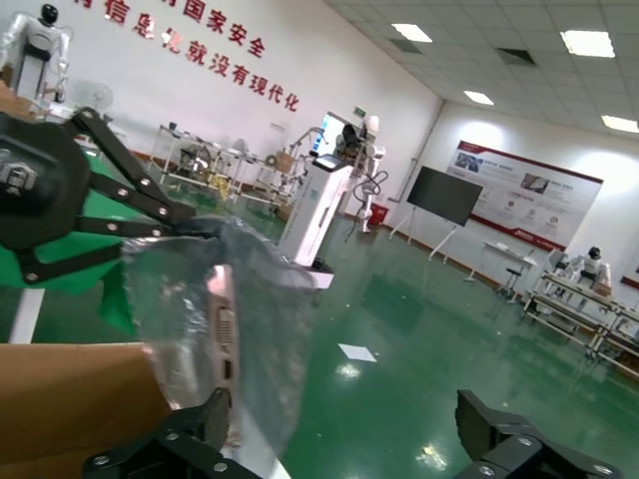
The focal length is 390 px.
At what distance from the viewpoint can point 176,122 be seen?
5372 mm

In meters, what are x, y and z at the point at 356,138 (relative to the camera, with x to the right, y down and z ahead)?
(0.283, -0.836, 3.148)

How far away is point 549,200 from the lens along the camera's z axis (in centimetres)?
632.7

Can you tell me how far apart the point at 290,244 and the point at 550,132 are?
5.575 m

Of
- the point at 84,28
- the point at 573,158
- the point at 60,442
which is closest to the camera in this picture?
the point at 60,442

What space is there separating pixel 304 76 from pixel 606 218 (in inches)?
199.16

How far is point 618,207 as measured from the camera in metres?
5.733

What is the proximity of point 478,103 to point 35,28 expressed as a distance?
6.512 metres

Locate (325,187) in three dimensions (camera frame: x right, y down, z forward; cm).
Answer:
(3.2, -40.8, 291.2)

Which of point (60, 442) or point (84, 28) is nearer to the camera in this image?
point (60, 442)

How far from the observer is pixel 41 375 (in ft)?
1.287

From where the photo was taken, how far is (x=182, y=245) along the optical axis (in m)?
0.222

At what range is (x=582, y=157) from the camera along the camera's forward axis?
6.106 meters

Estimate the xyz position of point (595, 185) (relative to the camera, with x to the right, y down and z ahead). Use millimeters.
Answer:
(4212, -878, 5955)

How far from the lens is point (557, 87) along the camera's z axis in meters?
5.347

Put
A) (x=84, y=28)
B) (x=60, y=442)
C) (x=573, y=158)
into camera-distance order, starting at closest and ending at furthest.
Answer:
(x=60, y=442), (x=84, y=28), (x=573, y=158)

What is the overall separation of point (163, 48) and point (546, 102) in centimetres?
554.1

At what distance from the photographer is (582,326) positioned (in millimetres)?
5371

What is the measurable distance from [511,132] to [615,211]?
206.8cm

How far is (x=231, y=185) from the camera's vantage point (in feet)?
18.703

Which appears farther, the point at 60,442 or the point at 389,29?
the point at 389,29

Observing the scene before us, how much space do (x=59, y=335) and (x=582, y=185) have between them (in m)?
6.927
